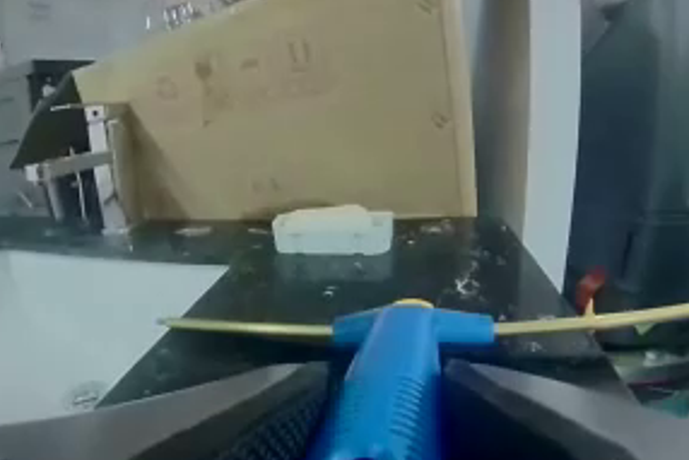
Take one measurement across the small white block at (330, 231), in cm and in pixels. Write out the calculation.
Physical size ≈ 12.4 cm
Opposite edges: (273, 231), (393, 231)
Size in pixels = 393 − 273 = 120 px
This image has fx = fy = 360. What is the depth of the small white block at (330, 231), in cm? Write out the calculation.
Depth = focal length × physical size ÷ size in pixels = 360 × 12.4 ÷ 120 = 37.2 cm
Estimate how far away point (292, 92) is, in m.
0.397
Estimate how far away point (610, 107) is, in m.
0.730
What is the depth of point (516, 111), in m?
0.654
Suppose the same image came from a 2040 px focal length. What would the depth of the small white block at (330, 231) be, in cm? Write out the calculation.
Depth = focal length × physical size ÷ size in pixels = 2040 × 12.4 ÷ 120 = 210.8 cm
